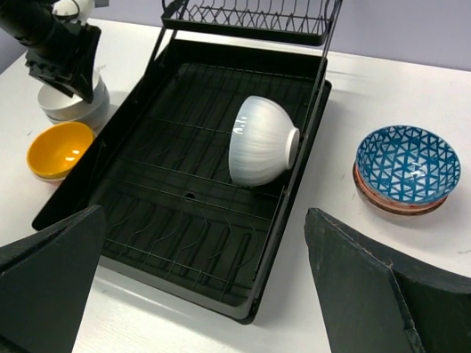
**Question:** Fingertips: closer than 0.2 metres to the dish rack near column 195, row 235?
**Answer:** no

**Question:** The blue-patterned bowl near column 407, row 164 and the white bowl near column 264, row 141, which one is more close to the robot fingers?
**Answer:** the white bowl

